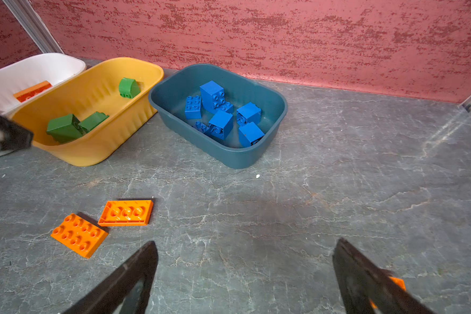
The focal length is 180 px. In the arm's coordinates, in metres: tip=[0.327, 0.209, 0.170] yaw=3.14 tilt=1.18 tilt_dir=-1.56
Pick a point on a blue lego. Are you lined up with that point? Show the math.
Blue lego: pixel (248, 113)
Where the gripper would land if lowered vertically: (246, 287)
Offset right in the image ≈ 0.012 m
Offset up in the image ≈ 0.256 m
Image right, in the arm's axes = (cos(yaw), sin(yaw)) = (cos(3.14), sin(3.14)) = (-1.000, 0.002)
Image up, in the arm's axes = (-sin(yaw), cos(yaw)) = (-0.002, -1.000)
Move = offset right × image right + offset up × image up = 0.012 × (-1.000, 0.002) + 0.256 × (-0.002, -1.000) = (-0.013, -0.256) m
Goal = tip + move = (0.327, 0.209) + (-0.013, -0.256) = (0.314, -0.047) m
Distance to move = √((-0.013)² + (-0.256)²) = 0.256 m
Lined up (within 0.02 m)? 0.256 ≥ 0.02, so no
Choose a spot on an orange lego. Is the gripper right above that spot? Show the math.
Orange lego: pixel (78, 234)
Where the gripper would land if lowered vertically: (246, 287)
Offset right in the image ≈ -0.222 m
Offset up in the image ≈ 0.055 m
Image right, in the arm's axes = (cos(yaw), sin(yaw)) = (cos(3.14), sin(3.14)) = (-1.000, 0.002)
Image up, in the arm's axes = (-sin(yaw), cos(yaw)) = (-0.002, -1.000)
Move = offset right × image right + offset up × image up = -0.222 × (-1.000, 0.002) + 0.055 × (-0.002, -1.000) = (0.222, -0.055) m
Goal = tip + move = (0.327, 0.209) + (0.222, -0.055) = (0.549, 0.154) m
Distance to move = √(0.222² + (-0.055)²) = 0.229 m
Lined up (within 0.02 m)? 0.229 ≥ 0.02, so no
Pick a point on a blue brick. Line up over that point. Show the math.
Blue brick: pixel (250, 133)
Where the gripper would land if lowered vertically: (246, 287)
Offset right in the image ≈ 0.013 m
Offset up in the image ≈ 0.205 m
Image right, in the arm's axes = (cos(yaw), sin(yaw)) = (cos(3.14), sin(3.14)) = (-1.000, 0.002)
Image up, in the arm's axes = (-sin(yaw), cos(yaw)) = (-0.002, -1.000)
Move = offset right × image right + offset up × image up = 0.013 × (-1.000, 0.002) + 0.205 × (-0.002, -1.000) = (-0.013, -0.205) m
Goal = tip + move = (0.327, 0.209) + (-0.013, -0.205) = (0.314, 0.004) m
Distance to move = √((-0.013)² + (-0.205)²) = 0.205 m
Already lined up (within 0.02 m)? 0.205 ≥ 0.02, so no
